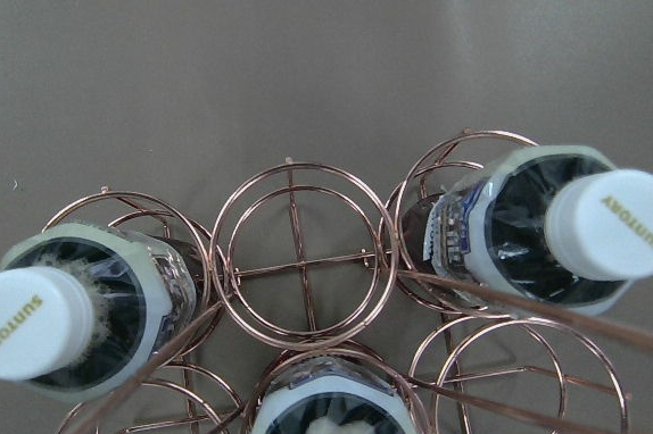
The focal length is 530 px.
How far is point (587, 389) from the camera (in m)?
0.344
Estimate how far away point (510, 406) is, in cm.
34.5
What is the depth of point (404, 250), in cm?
24.1
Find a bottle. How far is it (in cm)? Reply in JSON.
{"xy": [82, 300], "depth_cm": 14.7}
